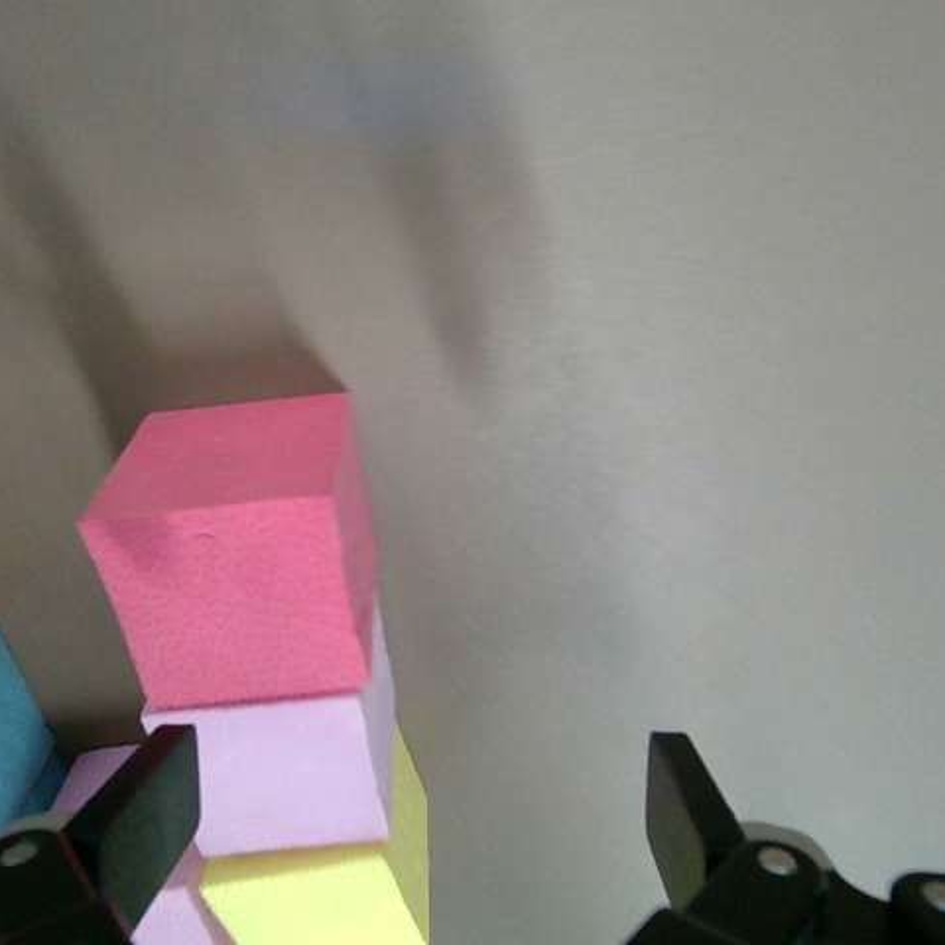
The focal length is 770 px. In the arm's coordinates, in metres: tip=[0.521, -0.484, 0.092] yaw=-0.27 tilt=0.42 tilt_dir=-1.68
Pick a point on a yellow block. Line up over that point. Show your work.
Yellow block: pixel (333, 894)
Where the gripper would land: (417, 528)
Gap right in the image ≈ -0.033 m
Gap up in the image ≈ -0.094 m
Image right, in the arm's axes = (cos(yaw), sin(yaw)) = (cos(-0.27), sin(-0.27)) = (0.964, -0.267)
Image up, in the arm's axes = (-sin(yaw), cos(yaw)) = (0.267, 0.964)
Move = gap right · image right + gap up · image up = -0.033 · (0.964, -0.267) + (-0.094) · (0.267, 0.964) = (-0.057, -0.082) m
Target = tip + move = (0.521, -0.484) + (-0.057, -0.082) = (0.464, -0.566) m
Length of the move = √((-0.057)² + (-0.082)²) = 0.100 m
Lined up before moving (within 0.02 m)? 0.100 ≥ 0.02, so no
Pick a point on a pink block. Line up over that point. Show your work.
Pink block: pixel (227, 532)
Where the gripper would land: (417, 528)
Gap right in the image ≈ -0.043 m
Gap up in the image ≈ 0.040 m
Image right, in the arm's axes = (cos(yaw), sin(yaw)) = (cos(-0.27), sin(-0.27)) = (0.964, -0.267)
Image up, in the arm's axes = (-sin(yaw), cos(yaw)) = (0.267, 0.964)
Move = gap right · image right + gap up · image up = -0.043 · (0.964, -0.267) + 0.040 · (0.267, 0.964) = (-0.031, 0.050) m
Target = tip + move = (0.521, -0.484) + (-0.031, 0.050) = (0.490, -0.434) m
Length of the move = √((-0.031)² + 0.050²) = 0.059 m
Lined up before moving (within 0.02 m)? 0.059 ≥ 0.02, so no
